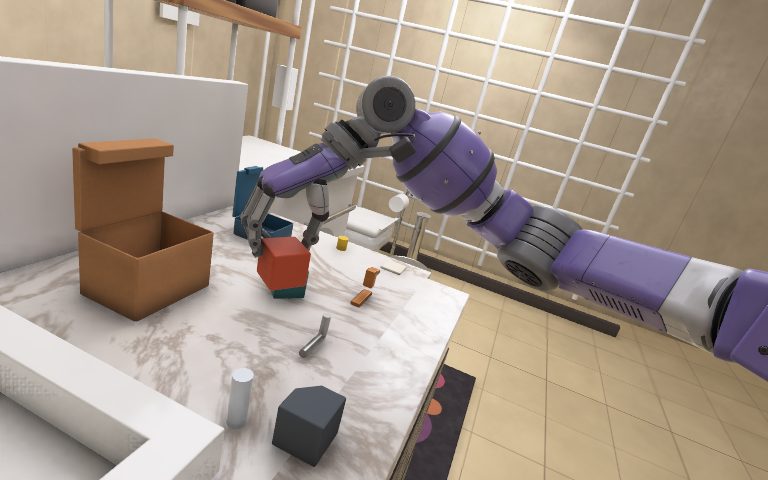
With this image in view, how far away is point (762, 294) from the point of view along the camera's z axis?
14.58 inches

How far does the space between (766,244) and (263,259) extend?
132.30 inches

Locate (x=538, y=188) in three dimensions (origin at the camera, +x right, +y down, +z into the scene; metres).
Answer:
(1.120, -0.373, 3.092)

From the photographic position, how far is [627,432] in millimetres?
1977

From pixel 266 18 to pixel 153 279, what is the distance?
1367mm

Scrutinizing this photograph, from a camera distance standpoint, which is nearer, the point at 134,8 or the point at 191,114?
the point at 191,114

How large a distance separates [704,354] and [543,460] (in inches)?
78.52

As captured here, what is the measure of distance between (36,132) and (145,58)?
92.87 inches

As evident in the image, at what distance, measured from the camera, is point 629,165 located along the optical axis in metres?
2.850

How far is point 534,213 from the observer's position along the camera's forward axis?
1.903 ft

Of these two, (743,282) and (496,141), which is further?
(496,141)

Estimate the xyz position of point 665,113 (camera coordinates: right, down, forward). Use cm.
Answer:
(178.5, -80.2, 270.3)

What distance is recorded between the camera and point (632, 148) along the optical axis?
9.245ft

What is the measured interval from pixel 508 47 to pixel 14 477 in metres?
2.749

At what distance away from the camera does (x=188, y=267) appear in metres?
0.594

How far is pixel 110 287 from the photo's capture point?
1.759 ft

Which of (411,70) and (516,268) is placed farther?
(411,70)

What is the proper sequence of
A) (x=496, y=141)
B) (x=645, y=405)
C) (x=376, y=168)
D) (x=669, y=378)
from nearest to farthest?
(x=645, y=405)
(x=669, y=378)
(x=496, y=141)
(x=376, y=168)

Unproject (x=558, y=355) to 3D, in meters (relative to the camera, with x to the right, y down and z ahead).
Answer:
(1.010, 0.669, 2.468)

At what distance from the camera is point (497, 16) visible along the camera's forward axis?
113.85 inches

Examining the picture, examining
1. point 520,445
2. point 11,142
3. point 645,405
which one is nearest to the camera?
point 11,142

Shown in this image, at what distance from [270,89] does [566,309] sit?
2925mm

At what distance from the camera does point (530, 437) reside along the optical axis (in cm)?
180.0
